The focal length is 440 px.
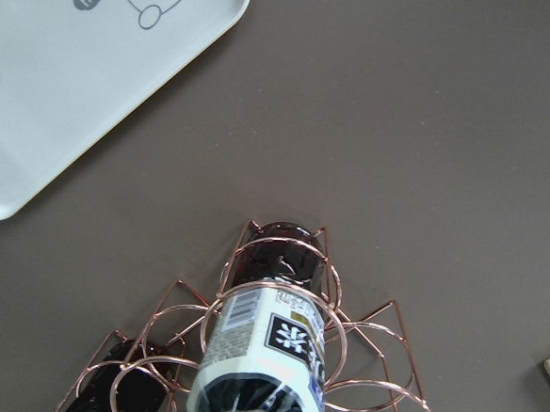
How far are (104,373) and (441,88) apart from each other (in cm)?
34.8

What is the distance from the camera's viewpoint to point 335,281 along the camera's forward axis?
0.366 meters

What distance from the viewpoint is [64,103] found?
1.078ft

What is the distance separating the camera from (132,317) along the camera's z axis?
401 mm

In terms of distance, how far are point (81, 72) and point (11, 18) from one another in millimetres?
61

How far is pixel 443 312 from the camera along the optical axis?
36.9cm

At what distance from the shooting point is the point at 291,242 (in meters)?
0.309

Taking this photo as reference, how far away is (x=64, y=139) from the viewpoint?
1.112ft

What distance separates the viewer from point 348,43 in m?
0.298

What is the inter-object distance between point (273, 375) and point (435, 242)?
0.204 m

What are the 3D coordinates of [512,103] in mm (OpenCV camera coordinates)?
(165, -71, 303)

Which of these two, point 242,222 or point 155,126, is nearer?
point 155,126

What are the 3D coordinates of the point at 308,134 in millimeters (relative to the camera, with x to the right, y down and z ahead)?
(25, -54, 323)

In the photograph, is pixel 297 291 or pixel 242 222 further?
pixel 242 222

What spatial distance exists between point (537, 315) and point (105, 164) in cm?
37.4

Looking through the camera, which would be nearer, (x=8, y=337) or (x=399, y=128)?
(x=399, y=128)

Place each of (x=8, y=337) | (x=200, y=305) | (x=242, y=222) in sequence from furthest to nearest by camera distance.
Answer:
(x=8, y=337) > (x=200, y=305) > (x=242, y=222)

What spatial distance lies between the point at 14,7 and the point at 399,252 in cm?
34.2

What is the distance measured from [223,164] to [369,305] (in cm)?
17.2

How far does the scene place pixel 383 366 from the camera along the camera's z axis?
0.395m

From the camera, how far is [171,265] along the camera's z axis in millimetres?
376

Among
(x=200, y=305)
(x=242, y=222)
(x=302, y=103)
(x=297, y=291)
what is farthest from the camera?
(x=200, y=305)

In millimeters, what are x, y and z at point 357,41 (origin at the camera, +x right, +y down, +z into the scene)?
(56, -112, 297)
